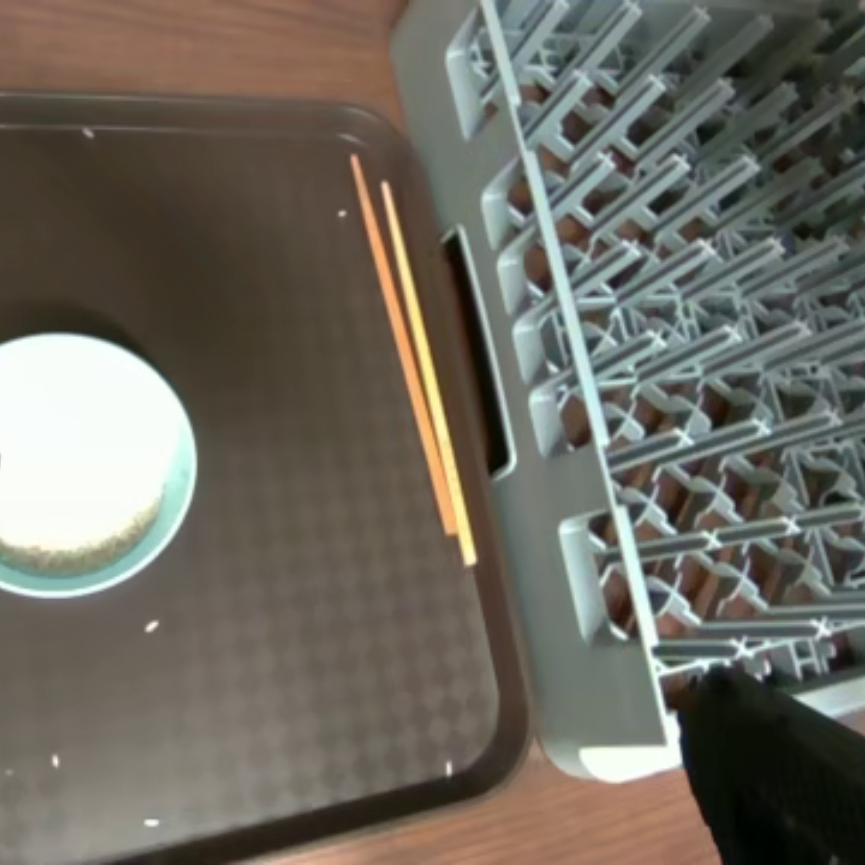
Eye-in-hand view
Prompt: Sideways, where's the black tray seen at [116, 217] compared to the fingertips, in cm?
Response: 11.3 cm to the left.

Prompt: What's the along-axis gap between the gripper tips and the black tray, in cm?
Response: 37.3 cm.

